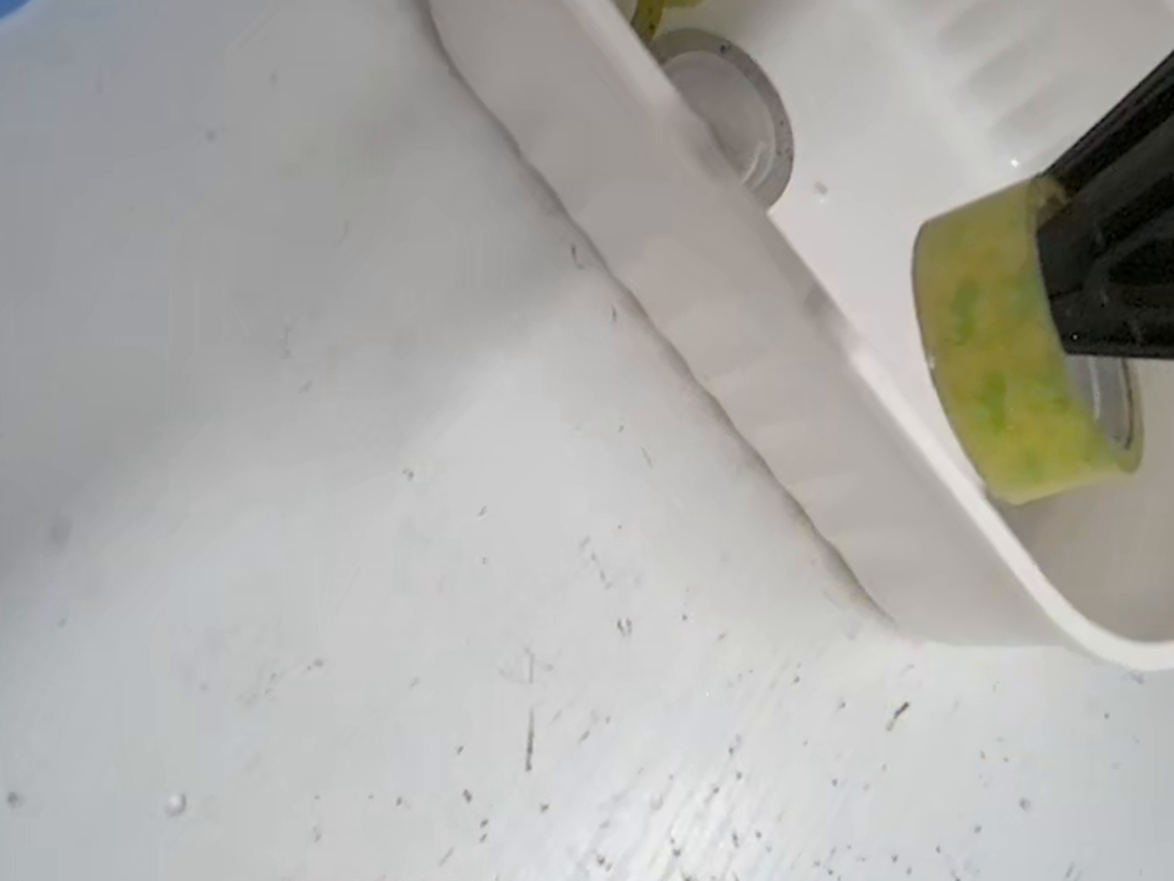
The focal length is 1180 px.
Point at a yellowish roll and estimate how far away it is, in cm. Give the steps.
Pixel: (1047, 417)
Edges: (965, 205), (1074, 486)
Size in the image = sqrt((1074 - 965)^2 + (486 - 205)^2) = 301 px
Actual size: about 4.0 cm
Depth = focal length * actual size / size in the image = 1180 * 4.0 / 301 = 15.7 cm
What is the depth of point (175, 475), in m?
0.218
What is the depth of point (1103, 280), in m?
0.156
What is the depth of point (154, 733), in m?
0.207
